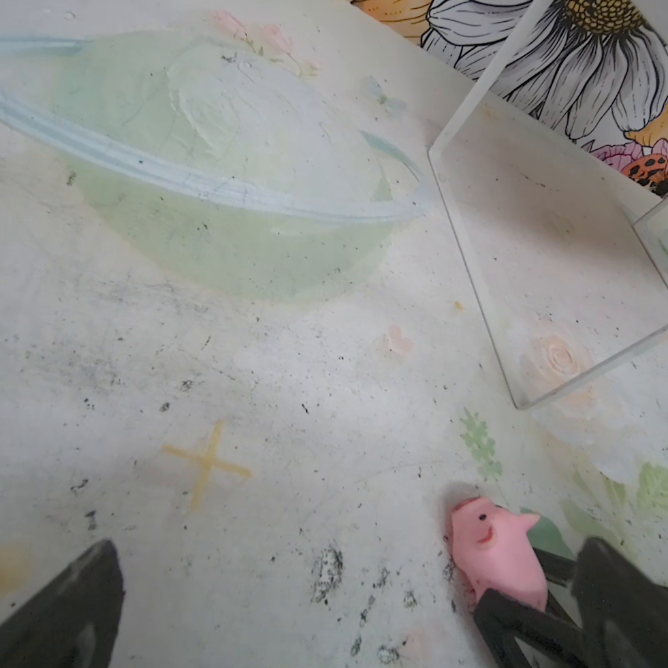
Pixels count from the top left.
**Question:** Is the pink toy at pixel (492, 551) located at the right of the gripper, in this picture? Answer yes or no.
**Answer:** yes

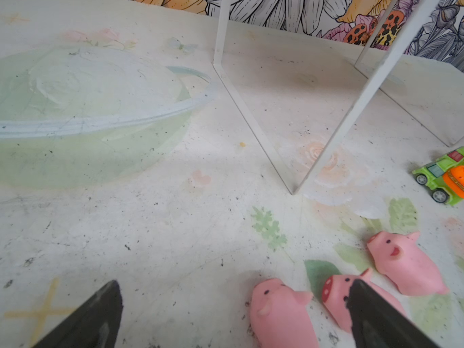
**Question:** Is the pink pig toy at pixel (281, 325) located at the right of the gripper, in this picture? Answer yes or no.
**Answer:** yes

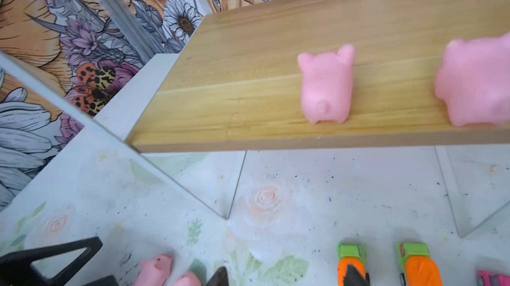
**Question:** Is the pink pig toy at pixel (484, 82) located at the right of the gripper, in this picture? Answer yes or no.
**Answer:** yes

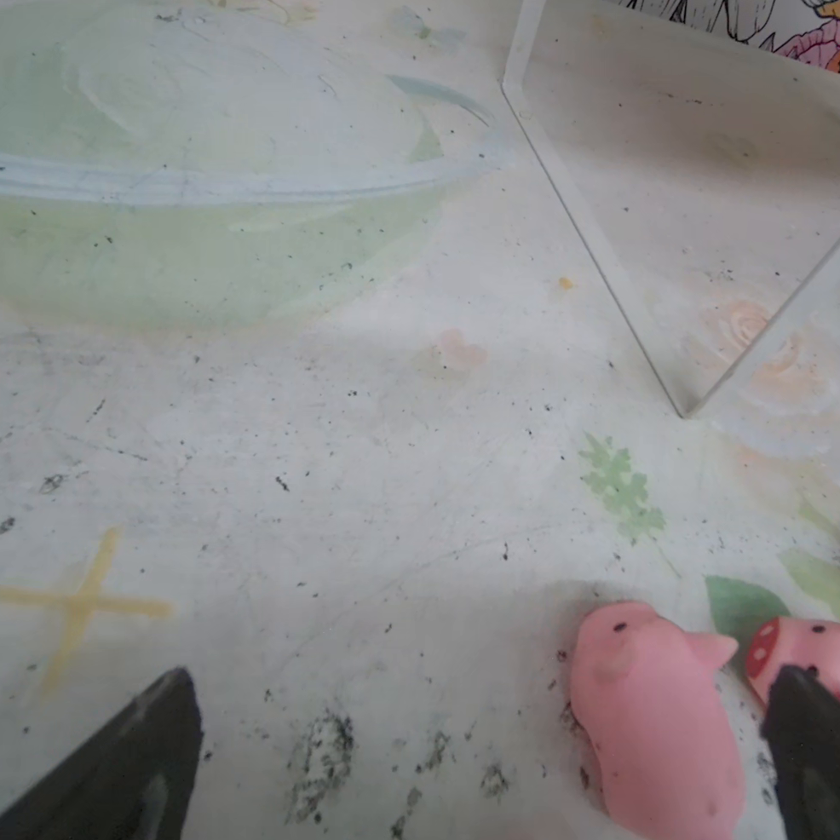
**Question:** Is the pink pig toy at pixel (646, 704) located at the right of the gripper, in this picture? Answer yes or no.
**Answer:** yes

